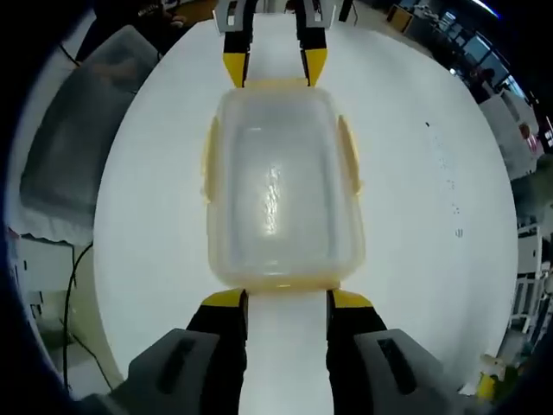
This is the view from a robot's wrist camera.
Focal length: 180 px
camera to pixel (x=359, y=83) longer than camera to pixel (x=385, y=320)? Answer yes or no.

Yes

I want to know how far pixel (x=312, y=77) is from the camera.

Its depth is about 13.7 centimetres.

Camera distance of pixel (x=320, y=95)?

Looks like 23.1 centimetres.

